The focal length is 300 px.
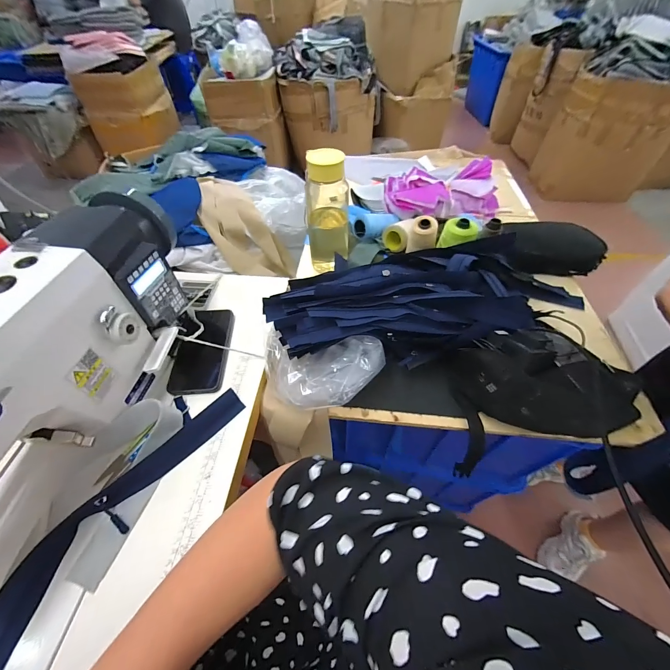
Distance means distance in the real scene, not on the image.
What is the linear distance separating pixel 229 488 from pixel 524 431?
1.363ft

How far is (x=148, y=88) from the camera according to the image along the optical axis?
2.03m

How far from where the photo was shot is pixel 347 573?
184 mm

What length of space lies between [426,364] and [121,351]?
0.44 metres

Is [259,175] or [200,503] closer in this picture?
[200,503]

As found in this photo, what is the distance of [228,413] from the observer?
1.432 feet

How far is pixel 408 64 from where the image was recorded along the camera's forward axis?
2.13 metres

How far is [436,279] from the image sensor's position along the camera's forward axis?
0.52 metres

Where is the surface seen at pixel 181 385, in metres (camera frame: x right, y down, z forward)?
(-0.272, 0.090, 0.532)

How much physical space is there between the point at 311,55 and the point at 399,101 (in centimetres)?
70.8

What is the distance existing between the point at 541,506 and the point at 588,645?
1.14 meters

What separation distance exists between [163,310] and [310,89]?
2.10 meters

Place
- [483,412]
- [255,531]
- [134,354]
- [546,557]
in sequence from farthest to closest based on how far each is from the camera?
[546,557], [483,412], [134,354], [255,531]

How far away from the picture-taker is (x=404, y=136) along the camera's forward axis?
7.655 ft

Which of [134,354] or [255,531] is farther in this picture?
[134,354]

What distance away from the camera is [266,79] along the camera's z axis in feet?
6.04

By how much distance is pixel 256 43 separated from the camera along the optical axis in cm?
180.7

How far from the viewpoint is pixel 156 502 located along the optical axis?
14.40 inches

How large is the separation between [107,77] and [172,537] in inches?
106.14

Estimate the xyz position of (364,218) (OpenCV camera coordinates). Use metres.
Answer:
(0.066, -0.265, 0.679)

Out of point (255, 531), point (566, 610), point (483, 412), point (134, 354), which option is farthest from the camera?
point (483, 412)

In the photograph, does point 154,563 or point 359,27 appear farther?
point 359,27

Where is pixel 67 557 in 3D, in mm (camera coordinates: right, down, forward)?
(-299, 248, 335)
